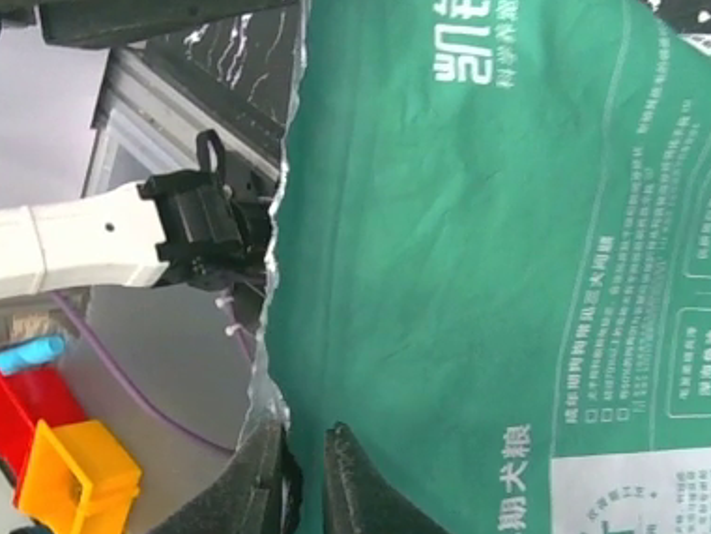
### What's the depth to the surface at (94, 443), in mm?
Roughly 830 millimeters

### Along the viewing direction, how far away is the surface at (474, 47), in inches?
Roughly 6.5 inches

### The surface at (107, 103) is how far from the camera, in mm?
Roughly 820 millimeters

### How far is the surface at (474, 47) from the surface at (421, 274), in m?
Roughly 0.050 meters

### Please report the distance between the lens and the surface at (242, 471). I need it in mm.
Roughly 110 millimeters

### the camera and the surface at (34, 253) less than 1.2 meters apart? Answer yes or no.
Yes

